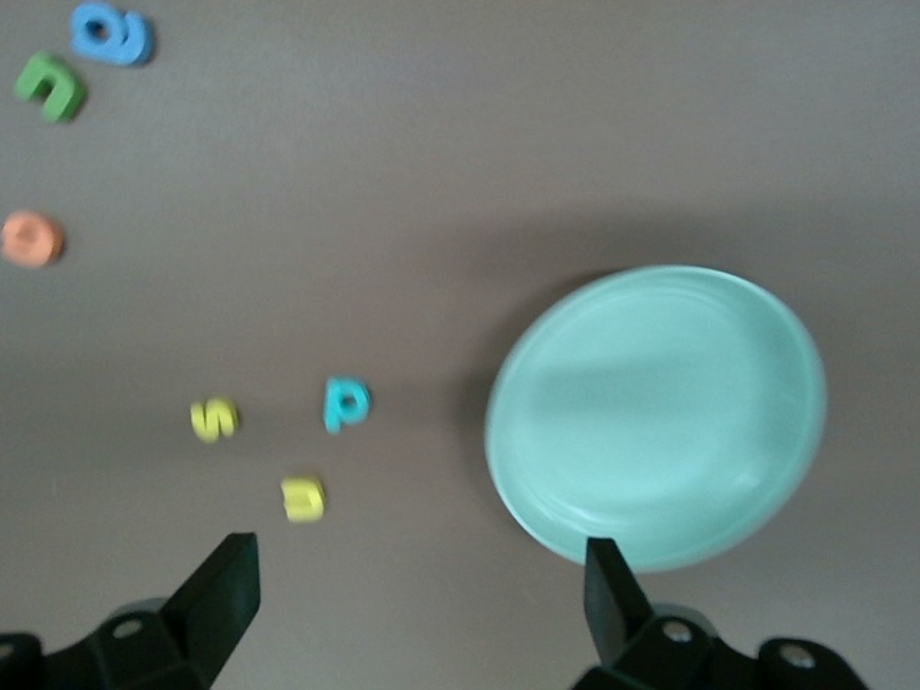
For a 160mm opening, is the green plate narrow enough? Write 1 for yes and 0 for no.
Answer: 0
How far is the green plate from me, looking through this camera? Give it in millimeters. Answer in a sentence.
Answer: It's roughly 347mm from the lens.
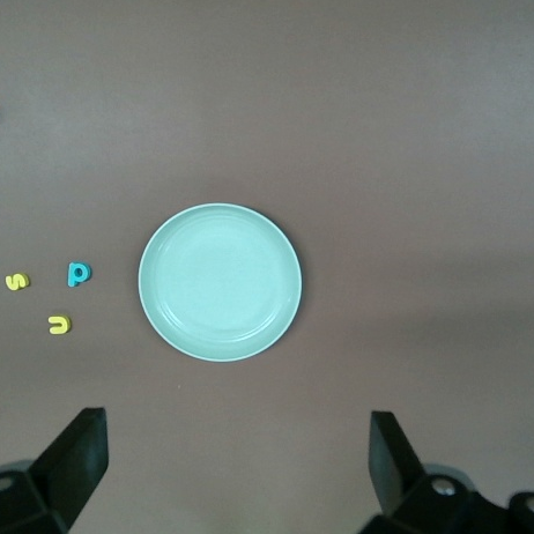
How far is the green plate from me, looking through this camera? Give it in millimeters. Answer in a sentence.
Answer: It's roughly 565mm from the lens.
